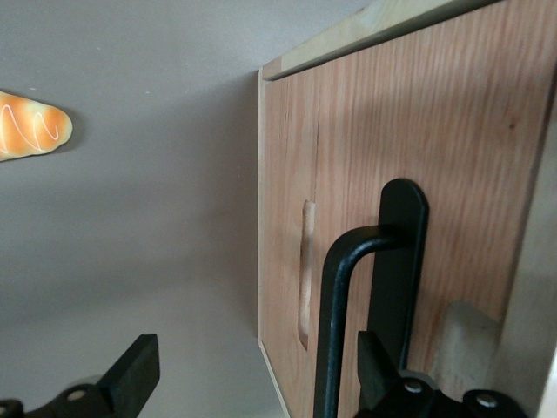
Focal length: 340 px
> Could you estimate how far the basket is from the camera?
This photo doesn't show any basket.
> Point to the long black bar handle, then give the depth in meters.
(329, 331), 0.149 m
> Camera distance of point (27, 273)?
approx. 0.340 m
